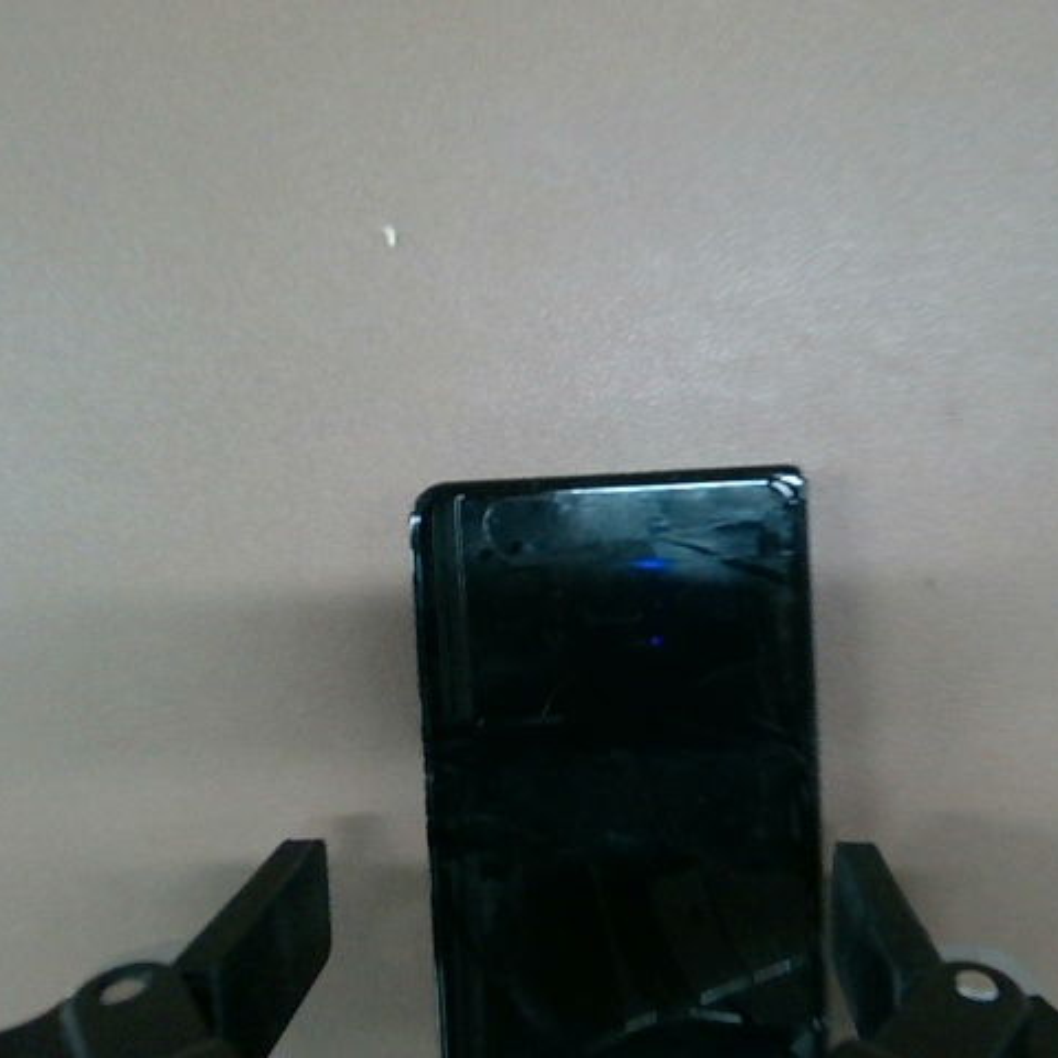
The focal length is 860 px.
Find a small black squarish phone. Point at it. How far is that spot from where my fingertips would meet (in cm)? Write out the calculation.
Where the fingertips would meet: at (581, 861), depth ≈ 16.4 cm
Small black squarish phone: at (616, 662), depth ≈ 14.5 cm
Forward = object depth − fingertip depth = 14.5 − 16.4 = -1.9 cm
Right of the fingertips ≈ 0.7 cm
Down from the fingertips ≈ -4.1 cm
Total distance = √(forward² + right² + down²) = √((-1.9)² + 0.7² + (-4.1)²) = 4.6 cm
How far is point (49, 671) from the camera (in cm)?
16.4
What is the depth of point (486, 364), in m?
0.16
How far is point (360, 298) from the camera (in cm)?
15.9
